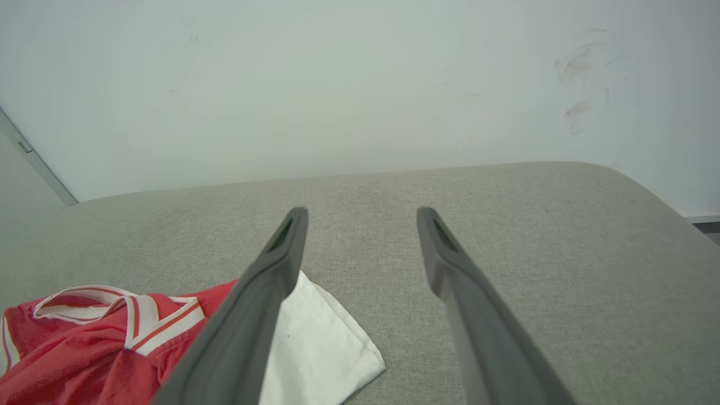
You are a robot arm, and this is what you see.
### For this photo, is the garment at [85, 349] or the point at [580, 178] closer to the camera?
garment at [85, 349]

### For this photo, is the point at [350, 225] or the point at [486, 250] closer to the camera?
point at [486, 250]

### For this photo, is the point at [647, 34] or the point at [179, 130] closer to the camera?
point at [647, 34]

### For this photo, is the point at [511, 35] or the point at [286, 284] closer to the camera?
point at [286, 284]

